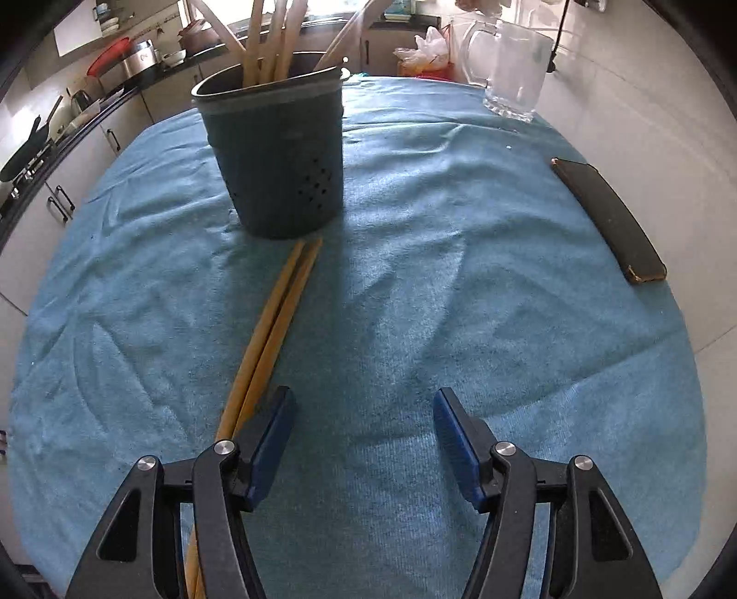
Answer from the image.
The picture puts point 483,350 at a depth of 13.5 cm.
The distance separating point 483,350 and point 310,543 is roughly 12.5 cm.
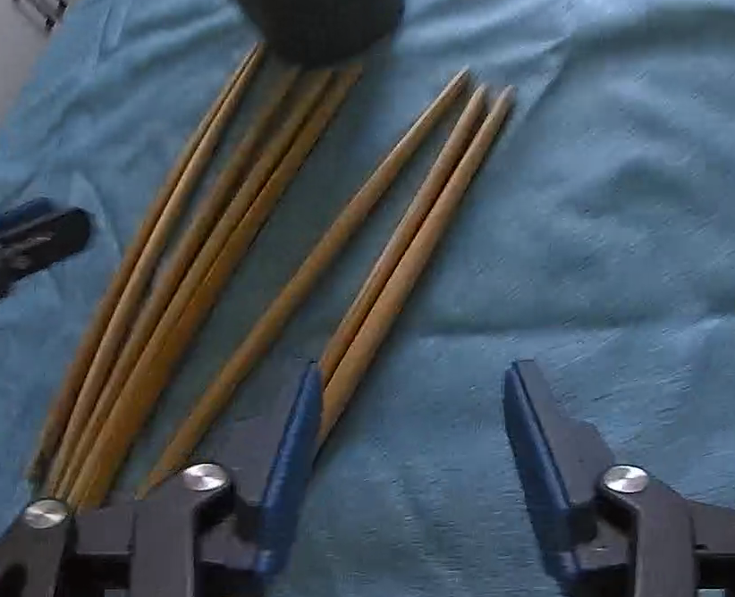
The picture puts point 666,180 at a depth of 15.1 cm.
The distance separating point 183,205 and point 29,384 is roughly 12.8 cm.
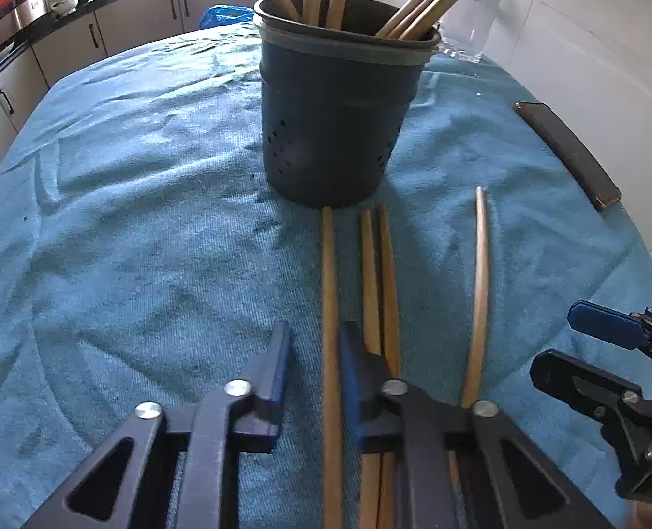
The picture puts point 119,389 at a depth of 10.7 cm.
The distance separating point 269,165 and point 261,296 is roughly 7.2 cm.
